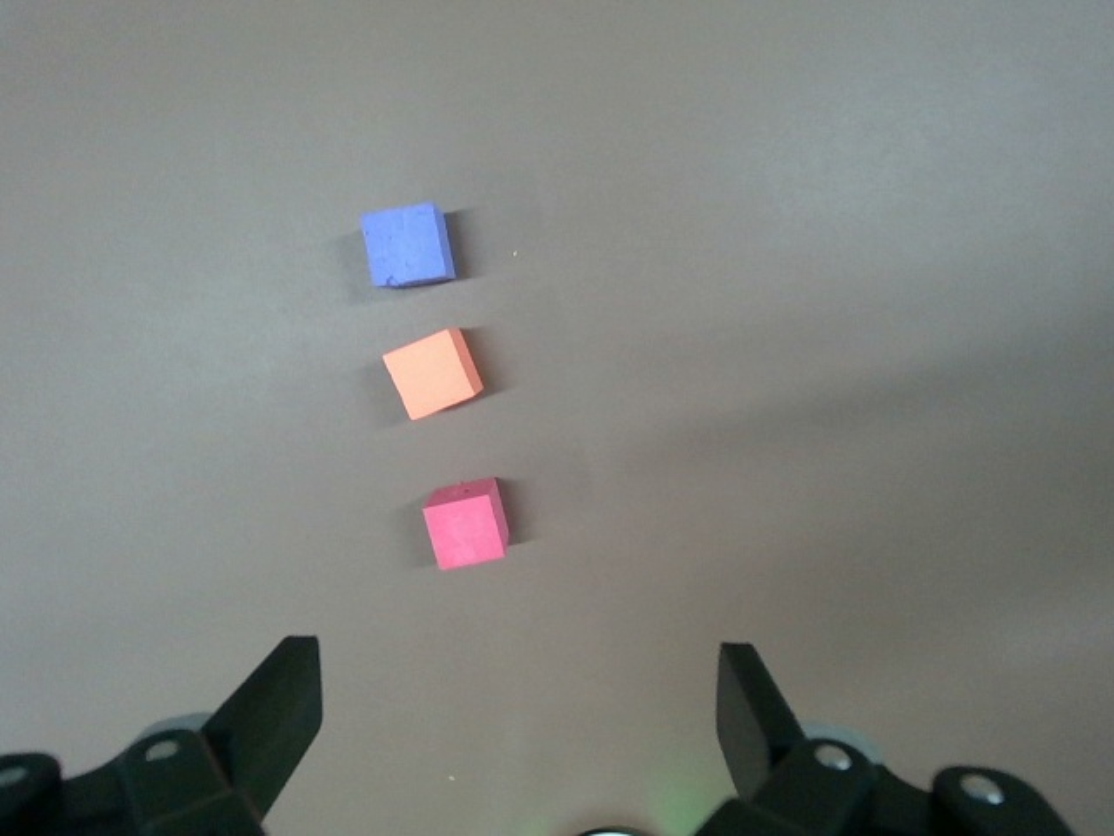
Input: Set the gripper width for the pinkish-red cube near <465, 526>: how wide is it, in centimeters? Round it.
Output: 7 centimeters
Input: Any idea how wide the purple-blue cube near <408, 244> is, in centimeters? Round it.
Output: 7 centimeters
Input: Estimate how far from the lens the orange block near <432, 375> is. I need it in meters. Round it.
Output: 0.56 meters
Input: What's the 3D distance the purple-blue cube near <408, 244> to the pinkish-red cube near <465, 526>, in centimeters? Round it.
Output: 24 centimeters
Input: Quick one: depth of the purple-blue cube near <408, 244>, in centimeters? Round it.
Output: 55 centimeters
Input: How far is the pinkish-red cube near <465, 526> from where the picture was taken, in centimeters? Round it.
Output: 59 centimeters
